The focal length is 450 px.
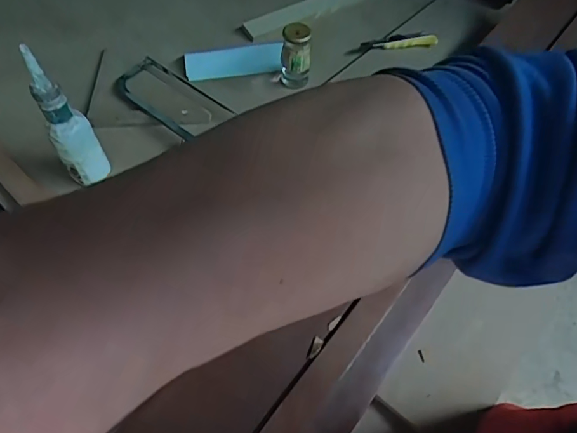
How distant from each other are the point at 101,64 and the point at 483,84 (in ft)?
3.040

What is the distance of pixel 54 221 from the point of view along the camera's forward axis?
108mm

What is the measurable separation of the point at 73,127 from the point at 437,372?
657mm

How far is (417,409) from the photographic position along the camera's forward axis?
1.967 feet

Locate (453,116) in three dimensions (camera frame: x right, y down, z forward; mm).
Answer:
(67, -40, 181)

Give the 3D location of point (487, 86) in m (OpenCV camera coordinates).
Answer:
(0.086, -0.056, 0.192)

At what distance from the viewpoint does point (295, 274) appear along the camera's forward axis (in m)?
0.135

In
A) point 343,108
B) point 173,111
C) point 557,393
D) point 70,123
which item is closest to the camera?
point 343,108

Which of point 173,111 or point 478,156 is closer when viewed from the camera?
point 478,156

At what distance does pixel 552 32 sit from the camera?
36.62 inches

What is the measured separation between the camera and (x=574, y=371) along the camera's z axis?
1423 mm

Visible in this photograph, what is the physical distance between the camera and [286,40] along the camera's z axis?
2.848 ft

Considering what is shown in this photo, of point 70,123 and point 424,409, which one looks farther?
point 70,123

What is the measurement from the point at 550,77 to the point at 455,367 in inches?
21.32

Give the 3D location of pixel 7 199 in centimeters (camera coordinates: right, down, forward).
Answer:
(-49.2, -3.1, 78.4)

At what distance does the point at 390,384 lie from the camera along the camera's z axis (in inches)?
24.10

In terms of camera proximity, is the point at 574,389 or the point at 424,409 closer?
the point at 424,409

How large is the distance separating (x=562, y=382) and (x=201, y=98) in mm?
1406

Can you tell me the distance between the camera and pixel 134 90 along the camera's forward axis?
896mm

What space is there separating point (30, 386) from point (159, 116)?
0.823 metres

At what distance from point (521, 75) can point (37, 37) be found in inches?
43.73

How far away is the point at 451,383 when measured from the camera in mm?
623

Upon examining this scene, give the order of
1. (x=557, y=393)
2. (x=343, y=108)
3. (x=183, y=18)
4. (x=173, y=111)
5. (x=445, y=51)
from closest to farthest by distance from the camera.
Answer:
1. (x=343, y=108)
2. (x=173, y=111)
3. (x=445, y=51)
4. (x=183, y=18)
5. (x=557, y=393)
